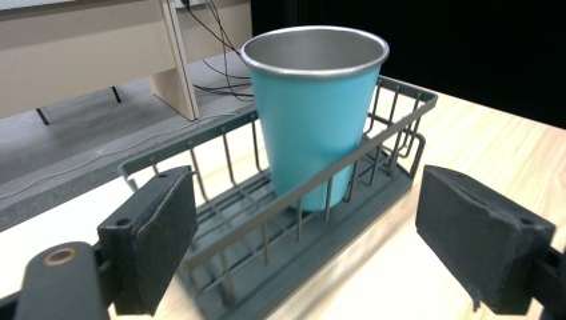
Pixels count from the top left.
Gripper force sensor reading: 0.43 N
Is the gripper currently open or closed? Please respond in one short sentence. The gripper is open, with its two fingers spaced widely apart.
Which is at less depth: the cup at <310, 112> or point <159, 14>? The cup at <310, 112>
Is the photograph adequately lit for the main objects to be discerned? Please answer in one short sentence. Yes, the scene is brightly lit and the main objects are clearly discernible.
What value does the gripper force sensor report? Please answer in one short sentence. The gripper force sensor reports 0.43 N.
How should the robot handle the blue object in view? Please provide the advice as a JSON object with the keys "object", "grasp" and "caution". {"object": "blue cup", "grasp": "Grip the sides near the rim and lift straight upward.", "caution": "Apply moderate force and avoid striking the surrounding wire basket."}
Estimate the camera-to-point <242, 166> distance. Around 34 centimetres
